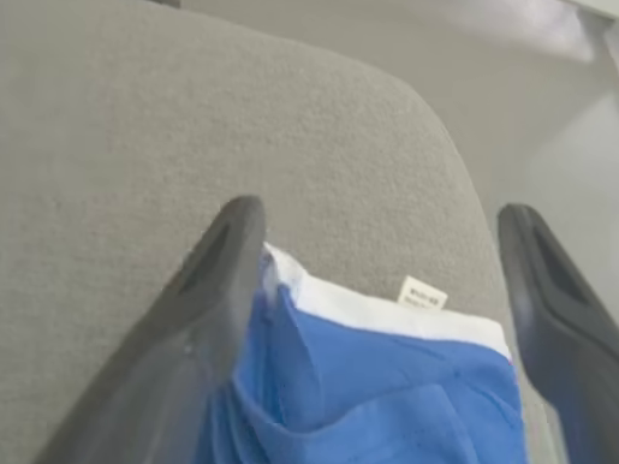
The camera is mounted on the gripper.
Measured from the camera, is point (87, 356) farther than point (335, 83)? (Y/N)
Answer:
N
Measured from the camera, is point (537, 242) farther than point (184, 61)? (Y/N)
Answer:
N
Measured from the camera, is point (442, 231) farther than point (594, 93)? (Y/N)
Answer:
N
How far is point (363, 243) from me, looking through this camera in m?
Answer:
0.303 meters
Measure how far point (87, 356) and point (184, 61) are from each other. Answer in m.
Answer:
0.163 meters
